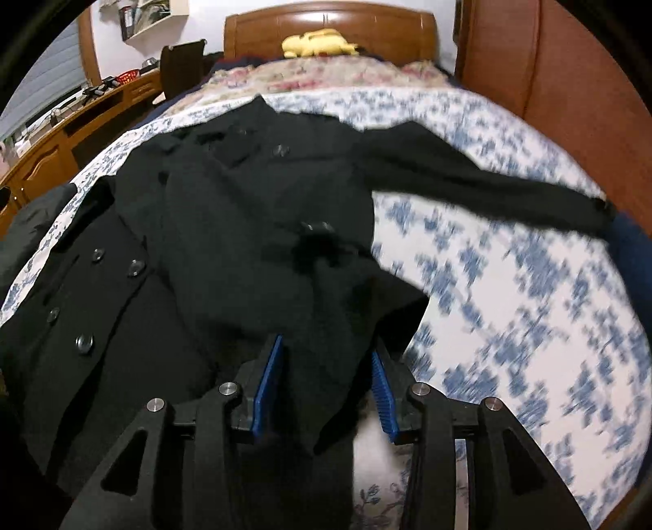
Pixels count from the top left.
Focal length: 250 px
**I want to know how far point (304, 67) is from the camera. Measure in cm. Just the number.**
101.2

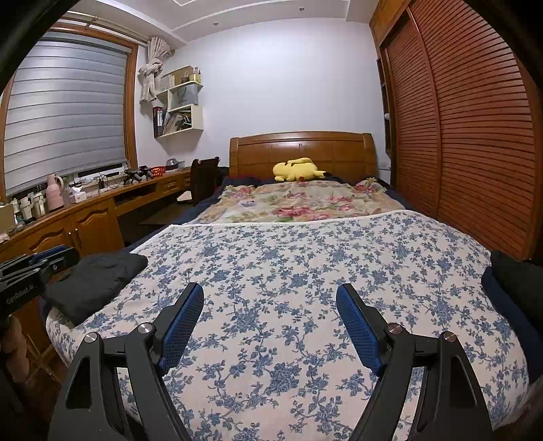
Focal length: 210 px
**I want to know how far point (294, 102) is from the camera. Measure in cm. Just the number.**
182.4

